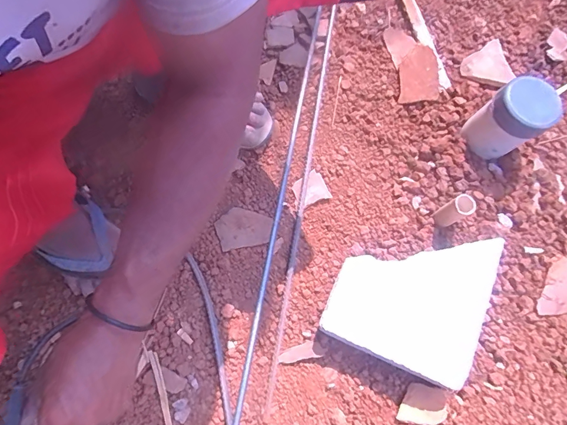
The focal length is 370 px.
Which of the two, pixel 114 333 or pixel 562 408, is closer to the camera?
pixel 114 333

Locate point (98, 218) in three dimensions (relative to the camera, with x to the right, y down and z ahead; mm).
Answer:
(-281, 9, 551)

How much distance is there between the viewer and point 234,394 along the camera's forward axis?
0.543 m

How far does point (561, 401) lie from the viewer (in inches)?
21.84

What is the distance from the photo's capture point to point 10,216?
10.86 inches

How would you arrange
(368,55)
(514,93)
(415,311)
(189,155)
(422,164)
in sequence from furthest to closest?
(368,55) > (422,164) > (514,93) > (415,311) > (189,155)

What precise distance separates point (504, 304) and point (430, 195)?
20.0cm

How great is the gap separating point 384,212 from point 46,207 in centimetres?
49.8

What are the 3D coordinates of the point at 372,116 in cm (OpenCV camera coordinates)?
(16.4, -17.7, 69.4)

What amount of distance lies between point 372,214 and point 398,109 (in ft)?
0.722

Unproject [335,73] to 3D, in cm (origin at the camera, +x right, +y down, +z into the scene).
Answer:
(10.0, -26.6, 71.4)

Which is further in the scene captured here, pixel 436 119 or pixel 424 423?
pixel 436 119

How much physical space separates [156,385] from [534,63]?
0.885 meters

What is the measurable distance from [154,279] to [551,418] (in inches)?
23.14

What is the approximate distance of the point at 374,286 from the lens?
537mm

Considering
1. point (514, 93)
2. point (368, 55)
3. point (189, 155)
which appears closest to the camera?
point (189, 155)

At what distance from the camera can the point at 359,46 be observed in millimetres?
741

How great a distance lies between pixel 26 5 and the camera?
0.614 ft

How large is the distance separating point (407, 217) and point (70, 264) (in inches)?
21.14

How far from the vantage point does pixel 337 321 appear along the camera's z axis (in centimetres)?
51.9

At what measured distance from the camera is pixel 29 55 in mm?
208

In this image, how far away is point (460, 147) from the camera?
2.176 ft

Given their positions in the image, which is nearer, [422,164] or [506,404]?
[506,404]
